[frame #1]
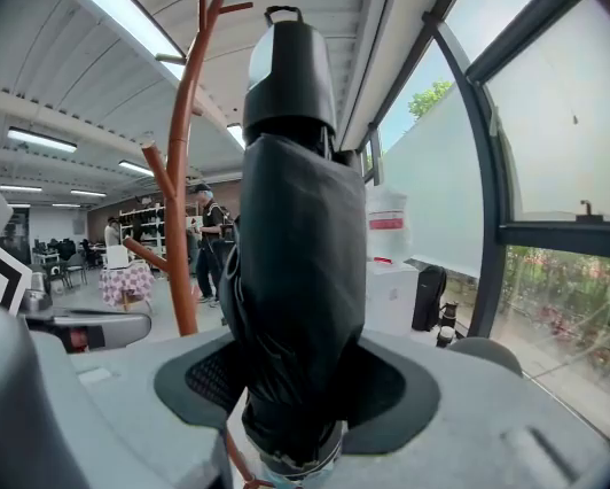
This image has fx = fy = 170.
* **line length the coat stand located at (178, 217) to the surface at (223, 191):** 4.7 m
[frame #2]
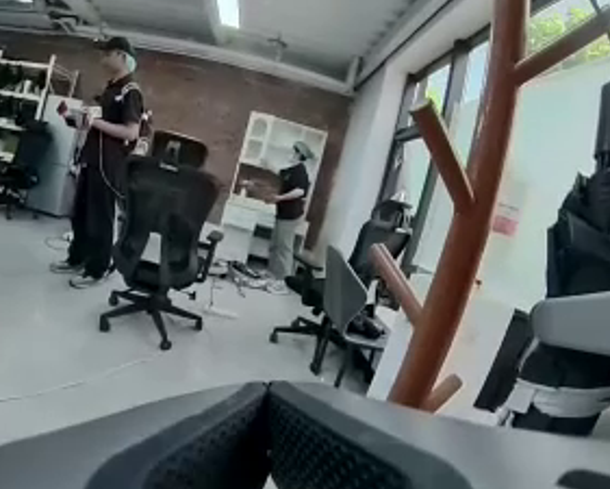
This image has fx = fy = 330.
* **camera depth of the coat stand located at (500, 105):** 0.2 m
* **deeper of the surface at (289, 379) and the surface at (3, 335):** the surface at (289, 379)
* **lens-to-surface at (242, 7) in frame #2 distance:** 3.0 m
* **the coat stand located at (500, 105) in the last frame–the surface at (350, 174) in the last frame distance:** 3.6 m
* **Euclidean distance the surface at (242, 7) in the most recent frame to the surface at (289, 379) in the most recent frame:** 3.5 m
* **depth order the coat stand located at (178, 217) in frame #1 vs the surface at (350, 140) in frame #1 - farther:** the surface at (350, 140) in frame #1
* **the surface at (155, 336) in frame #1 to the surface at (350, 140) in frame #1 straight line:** 3.9 m
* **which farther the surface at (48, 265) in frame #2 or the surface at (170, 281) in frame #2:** the surface at (48, 265) in frame #2
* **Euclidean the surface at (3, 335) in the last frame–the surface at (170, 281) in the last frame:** 0.9 m
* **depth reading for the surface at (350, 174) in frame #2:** 3.7 m
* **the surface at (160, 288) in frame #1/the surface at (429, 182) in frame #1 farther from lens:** the surface at (160, 288) in frame #1
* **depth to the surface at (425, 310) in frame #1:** 1.0 m
